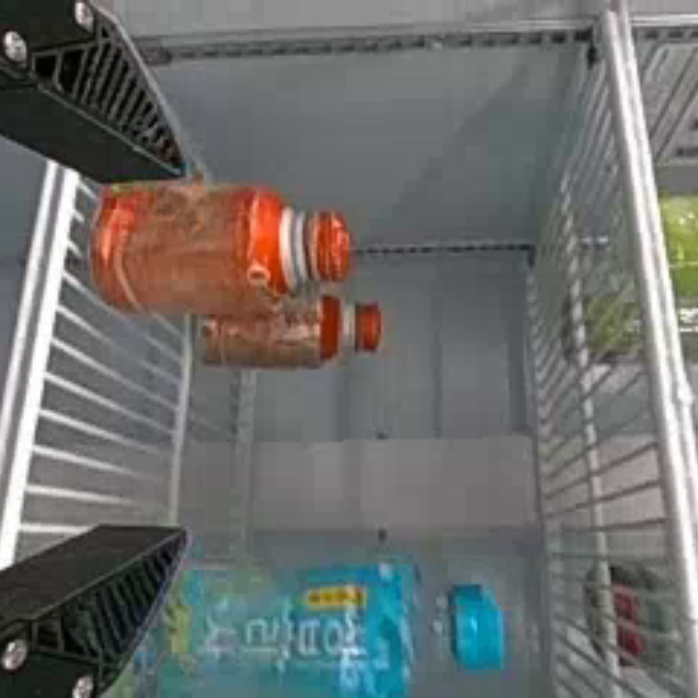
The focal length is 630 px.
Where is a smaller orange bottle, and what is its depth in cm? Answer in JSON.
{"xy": [292, 341], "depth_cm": 44.7}
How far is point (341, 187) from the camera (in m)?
0.536
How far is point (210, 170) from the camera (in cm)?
50.6
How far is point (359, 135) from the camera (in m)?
0.466
